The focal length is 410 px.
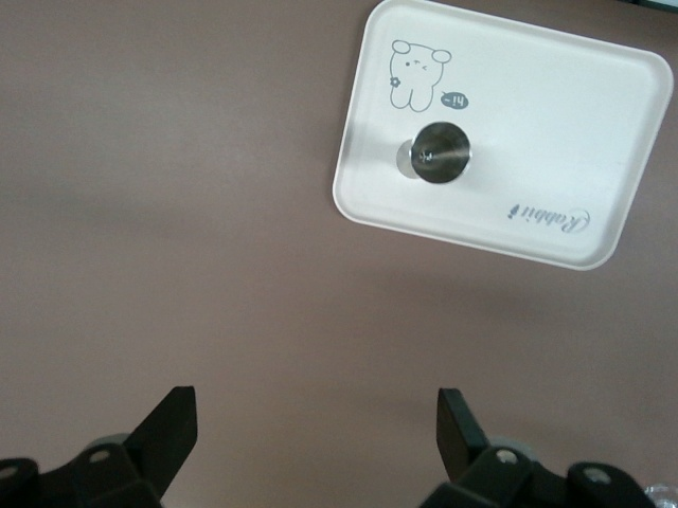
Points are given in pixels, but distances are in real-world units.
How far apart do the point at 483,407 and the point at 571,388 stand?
106 millimetres

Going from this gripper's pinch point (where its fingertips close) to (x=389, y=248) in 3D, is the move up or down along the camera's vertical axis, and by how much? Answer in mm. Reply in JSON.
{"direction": "up", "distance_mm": 74}

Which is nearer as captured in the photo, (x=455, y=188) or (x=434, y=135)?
(x=434, y=135)

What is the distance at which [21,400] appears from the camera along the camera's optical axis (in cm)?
49.7

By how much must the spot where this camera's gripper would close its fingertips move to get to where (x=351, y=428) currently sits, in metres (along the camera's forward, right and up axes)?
(0.335, 0.021, -0.145)

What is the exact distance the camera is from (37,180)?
440 mm

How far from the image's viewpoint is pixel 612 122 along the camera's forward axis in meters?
0.418

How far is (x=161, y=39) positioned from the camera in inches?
16.08

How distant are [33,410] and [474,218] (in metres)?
0.572

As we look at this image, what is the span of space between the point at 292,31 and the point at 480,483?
426 mm

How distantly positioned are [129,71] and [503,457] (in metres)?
0.471

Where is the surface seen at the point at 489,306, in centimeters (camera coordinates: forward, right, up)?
(46.4, 16.7, -5.4)

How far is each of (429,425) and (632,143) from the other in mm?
386

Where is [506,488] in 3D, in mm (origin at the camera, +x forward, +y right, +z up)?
(93, 37, -52)

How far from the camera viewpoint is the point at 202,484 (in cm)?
51.9

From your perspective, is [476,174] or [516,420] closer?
[476,174]

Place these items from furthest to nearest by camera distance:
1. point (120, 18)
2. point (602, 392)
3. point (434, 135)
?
1. point (602, 392)
2. point (120, 18)
3. point (434, 135)

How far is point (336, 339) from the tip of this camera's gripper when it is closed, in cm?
31.2

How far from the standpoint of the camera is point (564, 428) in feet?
1.630

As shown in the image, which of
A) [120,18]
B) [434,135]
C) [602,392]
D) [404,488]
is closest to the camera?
[434,135]

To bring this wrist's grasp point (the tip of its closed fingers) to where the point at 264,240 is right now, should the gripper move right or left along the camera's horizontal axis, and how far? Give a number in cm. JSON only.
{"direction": "left", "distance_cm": 7.5}

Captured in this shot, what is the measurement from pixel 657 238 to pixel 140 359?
0.602 metres

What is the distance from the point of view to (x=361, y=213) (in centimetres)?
44.1

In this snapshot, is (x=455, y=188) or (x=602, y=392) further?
(x=602, y=392)

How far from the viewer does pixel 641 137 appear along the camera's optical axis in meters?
0.421

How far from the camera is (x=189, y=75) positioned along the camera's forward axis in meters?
0.416

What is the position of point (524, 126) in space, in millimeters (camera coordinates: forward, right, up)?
(421, 188, 136)
